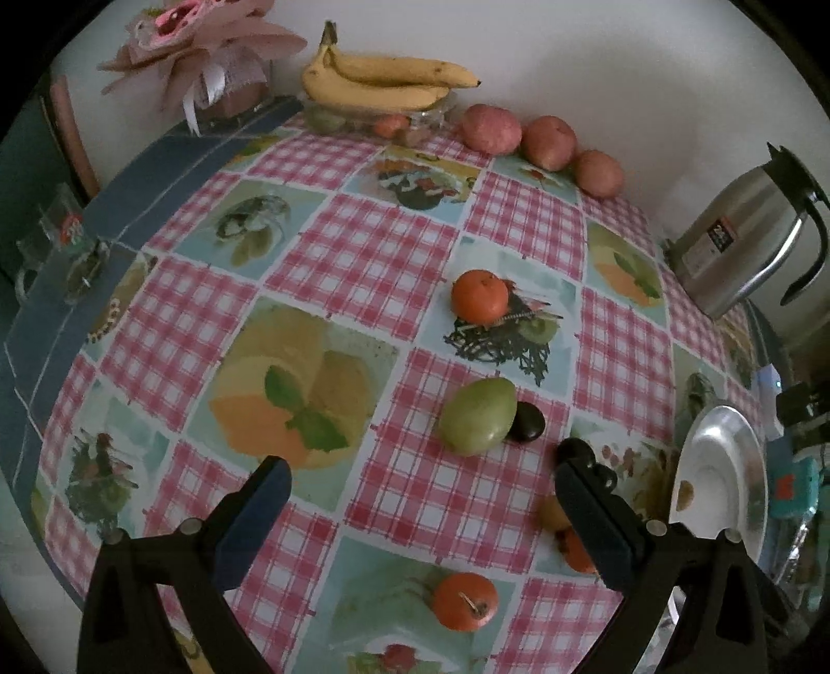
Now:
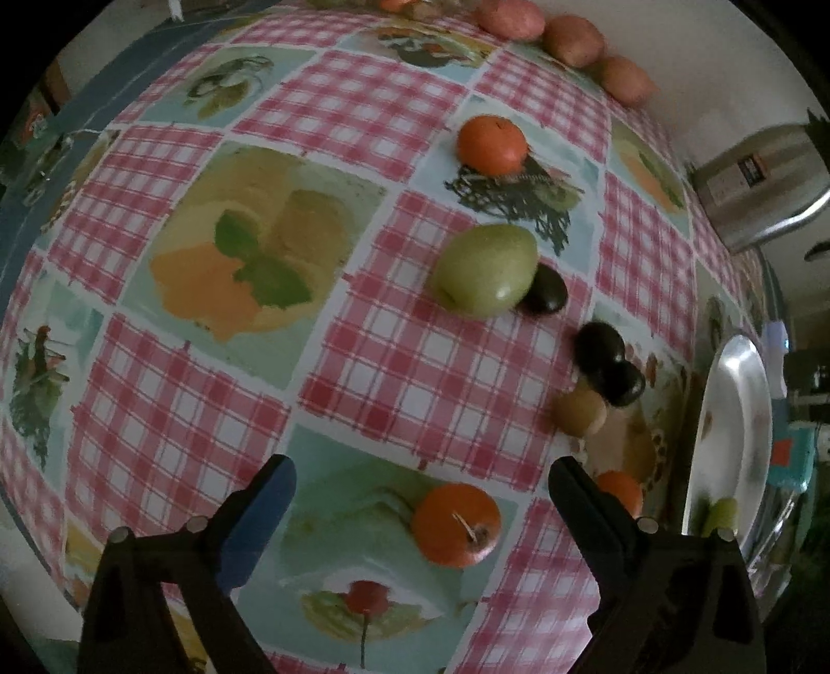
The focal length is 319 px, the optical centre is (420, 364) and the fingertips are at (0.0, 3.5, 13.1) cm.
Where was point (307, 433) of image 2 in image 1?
[351, 542]
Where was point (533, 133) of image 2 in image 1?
[516, 267]
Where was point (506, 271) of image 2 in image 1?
[492, 420]
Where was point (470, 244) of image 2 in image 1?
[464, 403]
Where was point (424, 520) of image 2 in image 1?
[440, 599]
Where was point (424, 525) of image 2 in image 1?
[440, 602]
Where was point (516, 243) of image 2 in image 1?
[499, 399]
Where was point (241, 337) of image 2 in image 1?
[297, 472]
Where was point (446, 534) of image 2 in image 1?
[456, 608]
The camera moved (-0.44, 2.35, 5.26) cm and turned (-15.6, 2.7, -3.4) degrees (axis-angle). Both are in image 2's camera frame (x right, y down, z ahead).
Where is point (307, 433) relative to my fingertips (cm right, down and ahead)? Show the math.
In image 1: (351, 542)
Lens distortion: too large to triangulate
Depth by eye ≈ 12.7 cm
Right of the camera ≈ -4.8 cm
Down from the camera ≈ 2.9 cm
Offset = (right, down, depth) - fingertips = (-4.8, 2.9, 12.7) - (0.0, 3.5, 13.1) = (-4.8, -0.6, -0.4) cm
Between the fingers? maybe
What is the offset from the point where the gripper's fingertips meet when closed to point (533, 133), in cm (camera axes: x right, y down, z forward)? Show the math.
In image 1: (516, 267)
Lens distortion: too large to triangulate
Depth by eye ≈ 17.7 cm
Right of the camera ≈ 8.2 cm
Down from the camera ≈ -16.9 cm
Offset = (right, down, depth) - fingertips = (8.2, -16.9, 17.7) - (0.0, 3.5, 13.1) = (8.2, -20.4, 4.6) cm
Between the fingers? no
